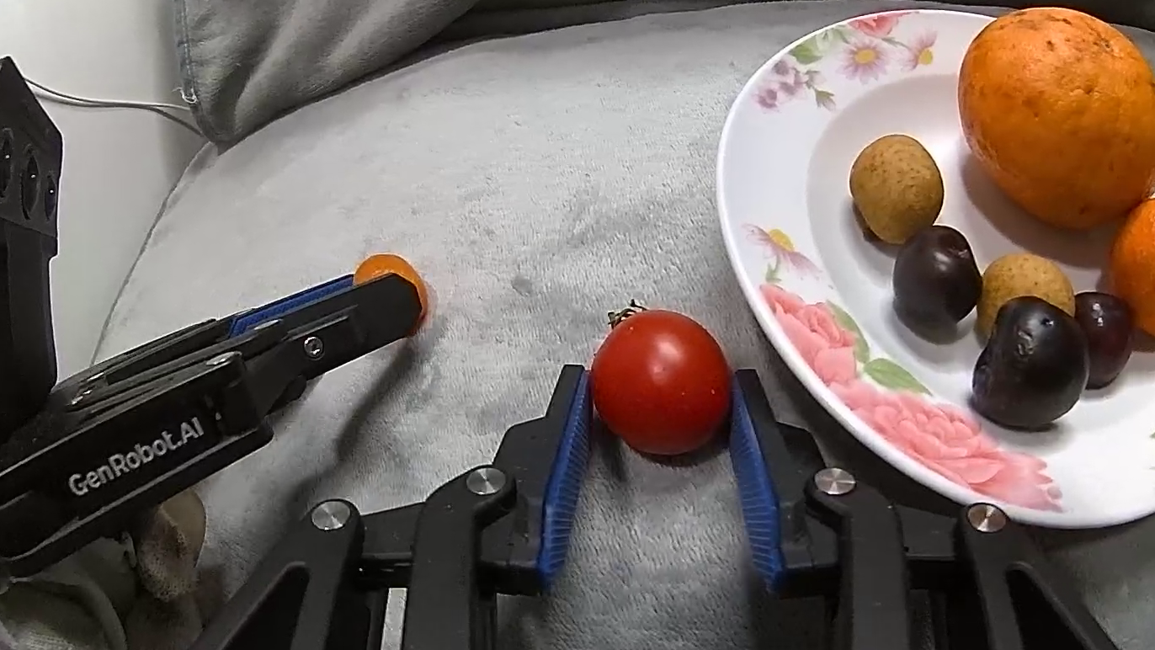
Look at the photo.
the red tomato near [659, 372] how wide That'd be about 31 mm.
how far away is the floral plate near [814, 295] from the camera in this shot It's about 110 mm away.
